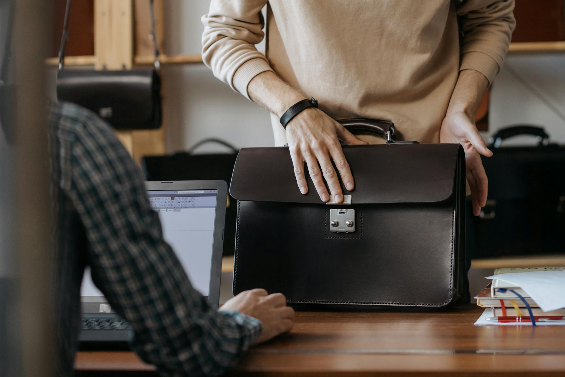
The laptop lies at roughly 1.46 m from the camera.
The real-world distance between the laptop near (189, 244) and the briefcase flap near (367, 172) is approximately 0.33 m.
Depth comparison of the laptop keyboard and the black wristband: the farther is the black wristband.
